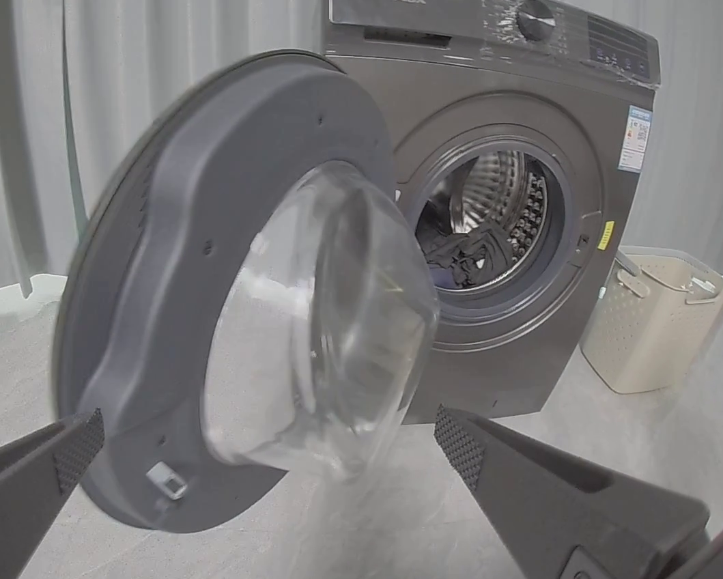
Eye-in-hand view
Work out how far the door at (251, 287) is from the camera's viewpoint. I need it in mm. 206 millimeters
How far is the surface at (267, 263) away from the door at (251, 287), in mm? 18 millimeters
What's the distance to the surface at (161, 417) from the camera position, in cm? 17.5 centimeters
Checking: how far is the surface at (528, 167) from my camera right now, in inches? 24.2 inches
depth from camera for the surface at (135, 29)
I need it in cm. 66.1 centimeters
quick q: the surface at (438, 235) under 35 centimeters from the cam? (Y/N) N
